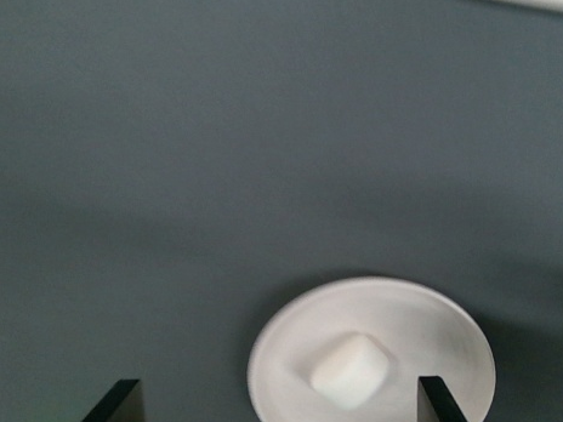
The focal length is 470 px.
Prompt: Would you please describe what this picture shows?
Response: A small whitish object rests on a pale dish on a dark grey surface, with the dark tips of a gripper visible at the bottom edge.

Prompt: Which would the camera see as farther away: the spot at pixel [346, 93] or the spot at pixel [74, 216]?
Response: the spot at pixel [74, 216]

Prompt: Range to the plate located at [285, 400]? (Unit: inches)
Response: about 15.4 in

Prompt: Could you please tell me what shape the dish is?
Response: The dish is round.

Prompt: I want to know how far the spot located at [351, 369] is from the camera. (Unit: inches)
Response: about 15.2 in

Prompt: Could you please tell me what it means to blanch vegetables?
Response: Boiling briefly, then cooling in ice water

